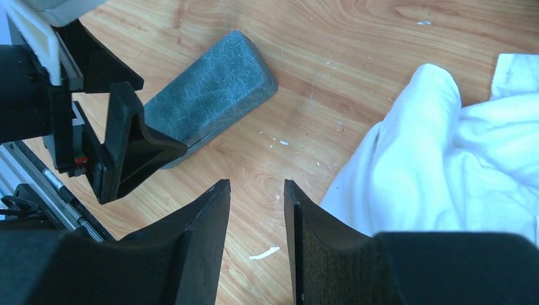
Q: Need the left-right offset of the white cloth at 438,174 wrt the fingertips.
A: 9.6 centimetres to the right
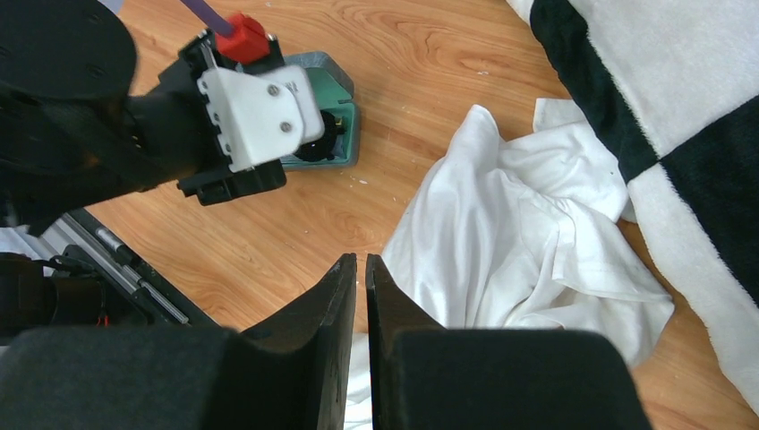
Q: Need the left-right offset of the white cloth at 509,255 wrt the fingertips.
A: 10.4 centimetres to the right
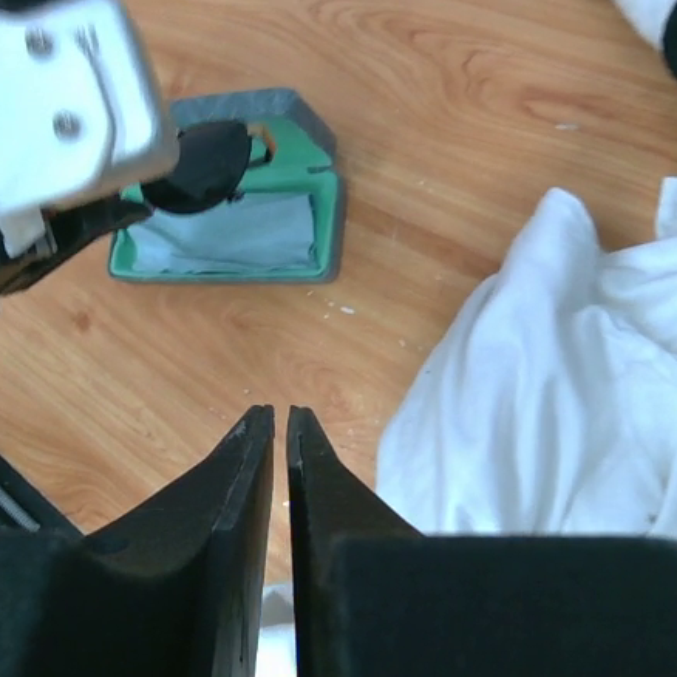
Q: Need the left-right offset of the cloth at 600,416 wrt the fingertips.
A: 13.0 centimetres to the right
